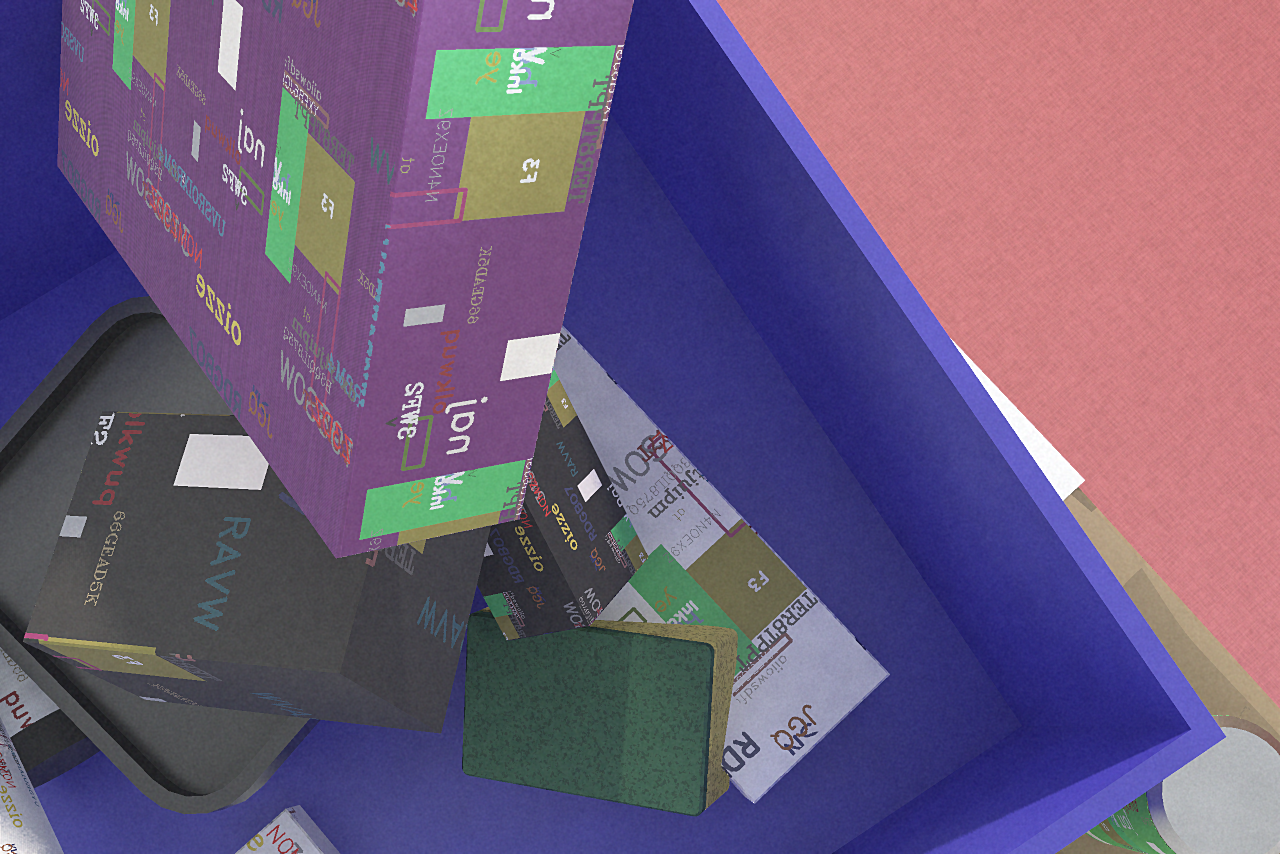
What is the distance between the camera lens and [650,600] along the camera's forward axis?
25.12 inches

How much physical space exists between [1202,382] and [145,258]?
123.2 cm

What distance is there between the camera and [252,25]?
0.41 meters

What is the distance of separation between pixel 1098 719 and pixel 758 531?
0.18m

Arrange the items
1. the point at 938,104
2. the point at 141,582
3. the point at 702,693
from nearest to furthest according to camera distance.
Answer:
the point at 141,582 < the point at 702,693 < the point at 938,104

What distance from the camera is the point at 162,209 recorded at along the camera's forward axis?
485 millimetres

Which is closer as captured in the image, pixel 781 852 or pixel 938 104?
pixel 781 852

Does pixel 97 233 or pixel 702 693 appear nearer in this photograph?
pixel 702 693

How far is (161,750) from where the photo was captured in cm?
62.5

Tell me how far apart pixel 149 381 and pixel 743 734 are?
0.879 feet

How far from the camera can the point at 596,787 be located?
62.4cm

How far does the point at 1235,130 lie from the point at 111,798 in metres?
1.27

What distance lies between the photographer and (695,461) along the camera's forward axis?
714 mm

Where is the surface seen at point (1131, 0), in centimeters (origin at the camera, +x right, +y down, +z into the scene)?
(47.6, -41.3, 160.1)

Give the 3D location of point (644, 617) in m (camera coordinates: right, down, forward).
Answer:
(0.002, 0.073, 0.637)

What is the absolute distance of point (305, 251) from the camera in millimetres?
407

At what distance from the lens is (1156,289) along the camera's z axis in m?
1.55

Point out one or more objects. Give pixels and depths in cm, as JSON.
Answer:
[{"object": "sponge", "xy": [602, 711], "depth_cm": 62.1}]
